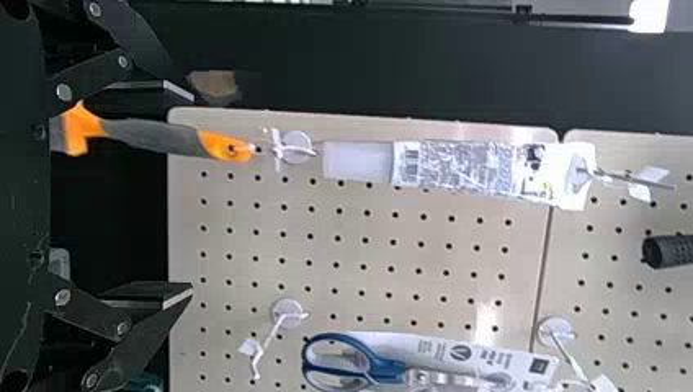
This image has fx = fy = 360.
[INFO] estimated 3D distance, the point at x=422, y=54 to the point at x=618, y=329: 0.35 m
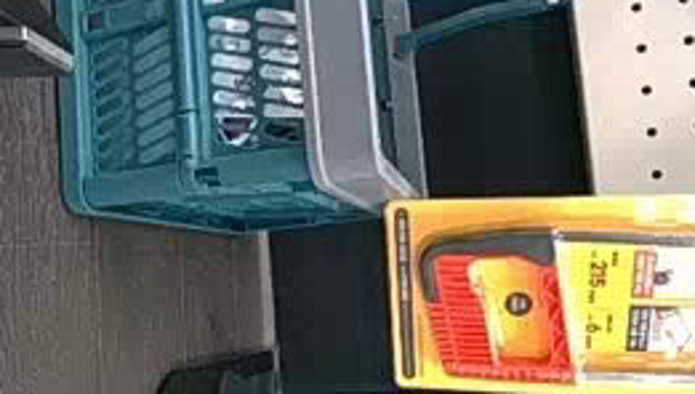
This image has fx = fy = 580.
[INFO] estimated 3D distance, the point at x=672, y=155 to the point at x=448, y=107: 0.16 m
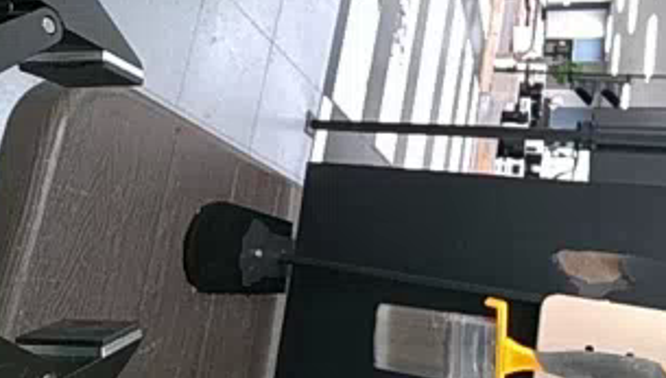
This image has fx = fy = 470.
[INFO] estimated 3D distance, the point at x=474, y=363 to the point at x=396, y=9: 2.93 m
